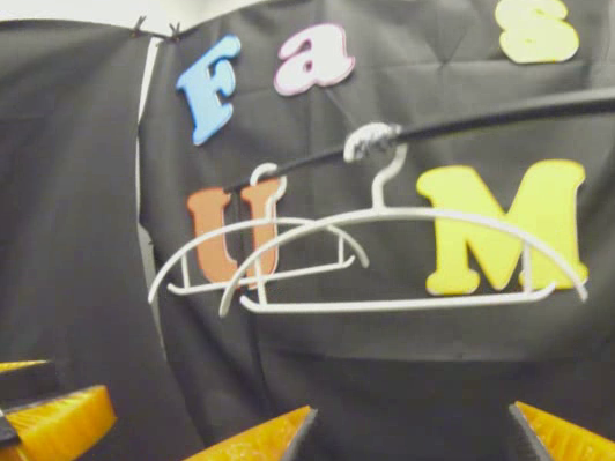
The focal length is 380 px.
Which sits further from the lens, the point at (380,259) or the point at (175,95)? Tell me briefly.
The point at (175,95) is further.
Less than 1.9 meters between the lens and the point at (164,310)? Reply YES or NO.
YES
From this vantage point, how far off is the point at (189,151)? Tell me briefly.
Approximately 1.01 meters.
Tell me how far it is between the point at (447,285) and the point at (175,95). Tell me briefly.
It comes to 1.00 meters.
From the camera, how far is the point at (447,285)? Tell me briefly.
0.73 meters.
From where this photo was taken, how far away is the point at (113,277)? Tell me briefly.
It's 0.89 meters away.
